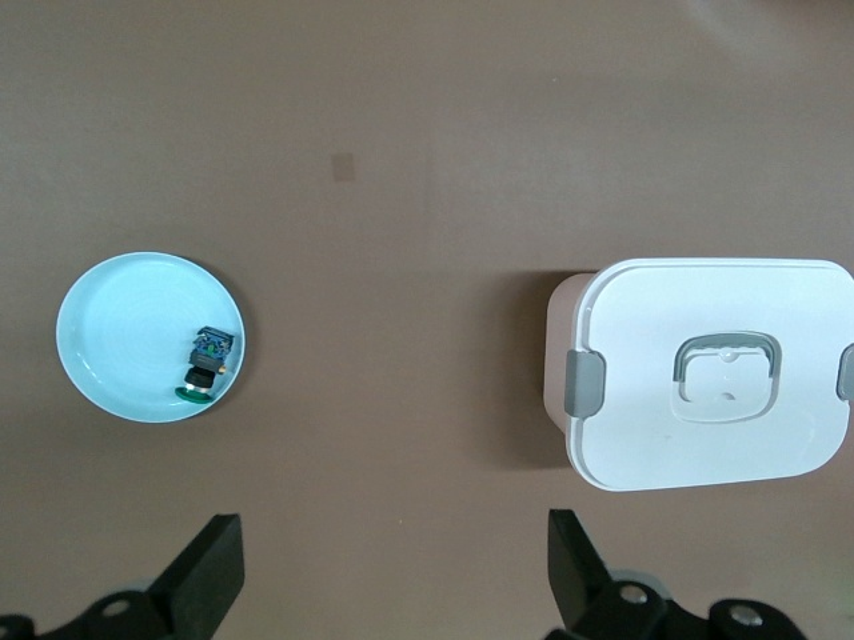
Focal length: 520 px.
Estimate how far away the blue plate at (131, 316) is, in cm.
56.0
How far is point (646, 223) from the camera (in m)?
0.636
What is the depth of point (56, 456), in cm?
56.3
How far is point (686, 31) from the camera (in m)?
0.606
